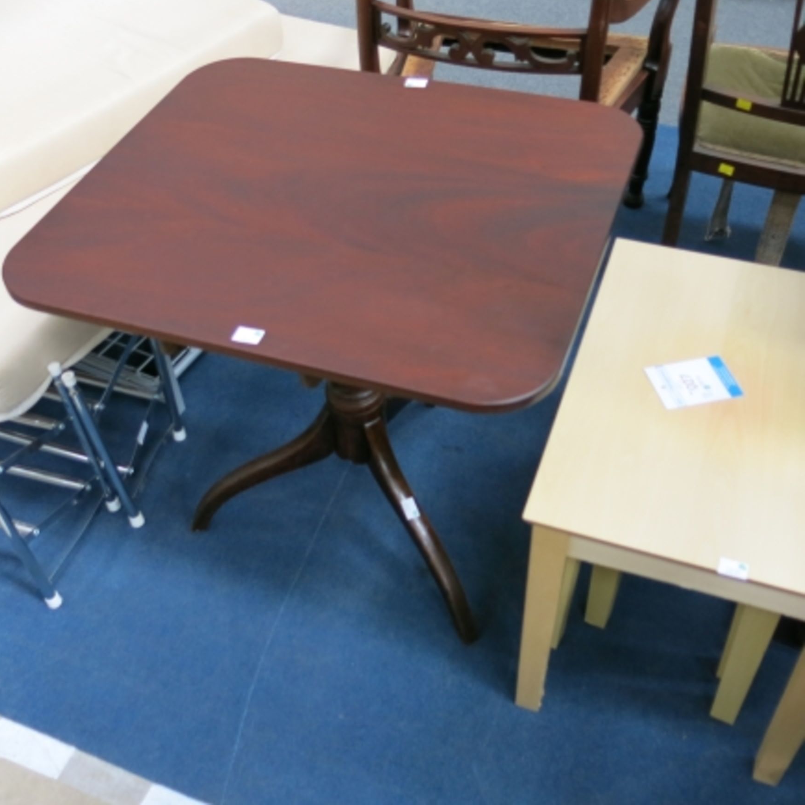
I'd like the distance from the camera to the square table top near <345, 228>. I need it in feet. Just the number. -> 6.0
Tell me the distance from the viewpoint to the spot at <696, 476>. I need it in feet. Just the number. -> 5.7
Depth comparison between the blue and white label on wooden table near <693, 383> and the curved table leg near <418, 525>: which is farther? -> curved table leg
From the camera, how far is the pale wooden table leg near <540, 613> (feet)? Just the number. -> 6.1
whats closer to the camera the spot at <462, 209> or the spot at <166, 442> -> spot at <462, 209>
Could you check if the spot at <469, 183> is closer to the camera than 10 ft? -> Yes.
